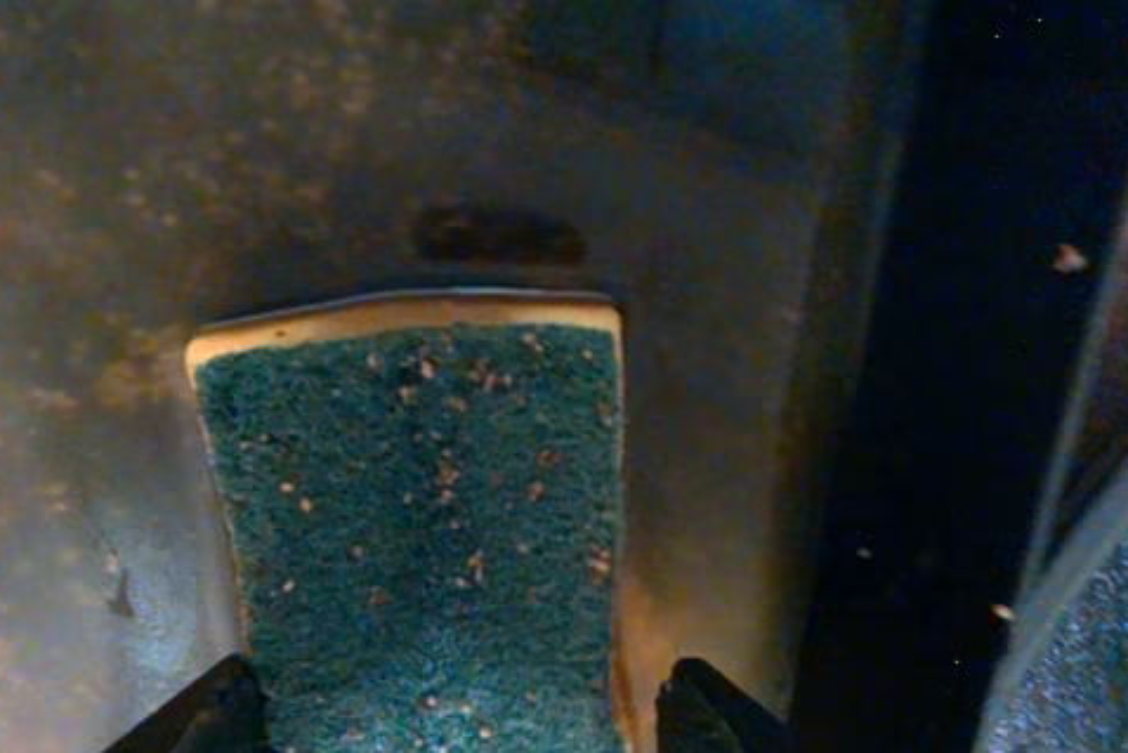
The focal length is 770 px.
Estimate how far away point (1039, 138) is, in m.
0.085
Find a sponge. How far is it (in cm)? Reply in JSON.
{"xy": [411, 567], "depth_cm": 8.7}
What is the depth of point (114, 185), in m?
0.107
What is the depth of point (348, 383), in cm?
8.4
